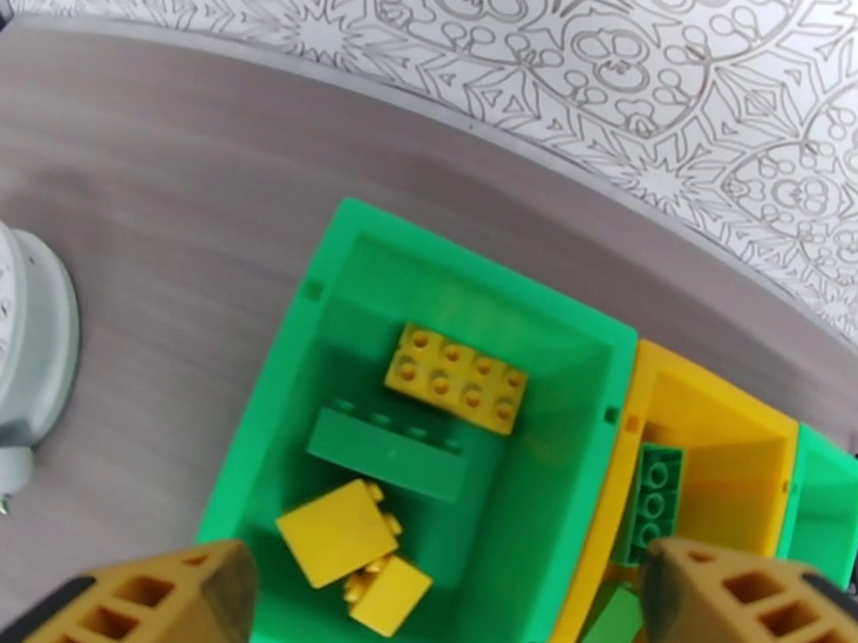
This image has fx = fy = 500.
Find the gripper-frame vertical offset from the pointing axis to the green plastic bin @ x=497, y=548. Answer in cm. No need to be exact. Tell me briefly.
Move the gripper 8 cm down.

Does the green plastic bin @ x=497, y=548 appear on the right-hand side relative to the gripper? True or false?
true

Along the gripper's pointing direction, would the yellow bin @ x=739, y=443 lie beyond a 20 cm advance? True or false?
false

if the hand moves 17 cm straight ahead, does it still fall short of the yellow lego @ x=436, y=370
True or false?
false

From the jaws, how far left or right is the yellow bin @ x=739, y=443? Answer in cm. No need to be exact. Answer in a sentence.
Taken left-right from the claw, the yellow bin @ x=739, y=443 is located 16 cm right.

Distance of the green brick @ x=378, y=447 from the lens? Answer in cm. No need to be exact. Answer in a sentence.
The distance between the lens and the green brick @ x=378, y=447 is 19 cm.

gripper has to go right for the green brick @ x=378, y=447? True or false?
false

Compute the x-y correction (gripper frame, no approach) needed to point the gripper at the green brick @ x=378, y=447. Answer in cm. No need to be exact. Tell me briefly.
Move 3 cm left and 4 cm down.

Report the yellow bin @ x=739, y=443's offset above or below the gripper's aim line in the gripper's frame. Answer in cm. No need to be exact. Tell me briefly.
Move the gripper 7 cm down.

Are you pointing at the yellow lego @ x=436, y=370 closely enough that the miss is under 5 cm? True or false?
true

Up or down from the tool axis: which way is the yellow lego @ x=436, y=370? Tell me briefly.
Go down.

